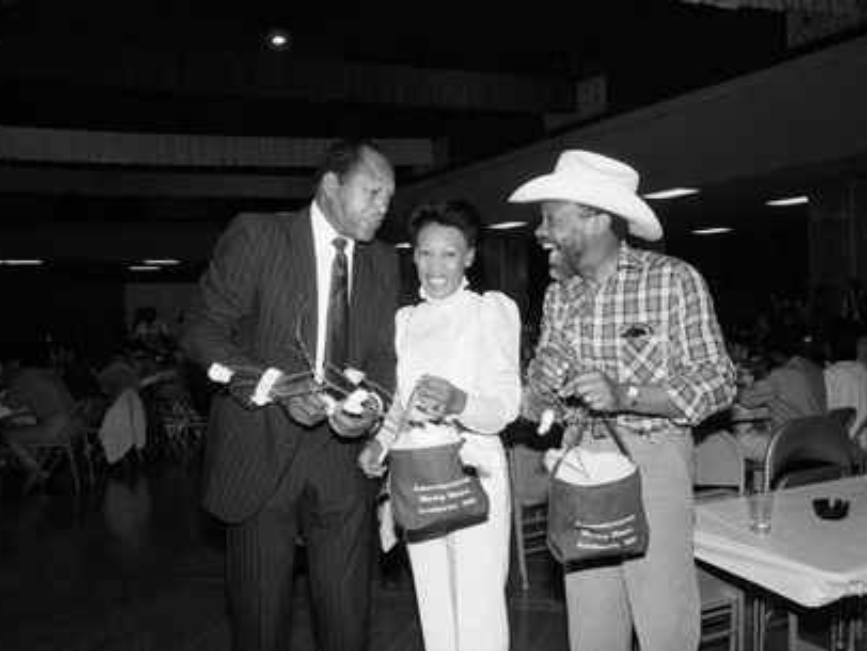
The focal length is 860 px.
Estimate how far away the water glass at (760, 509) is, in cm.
255.2
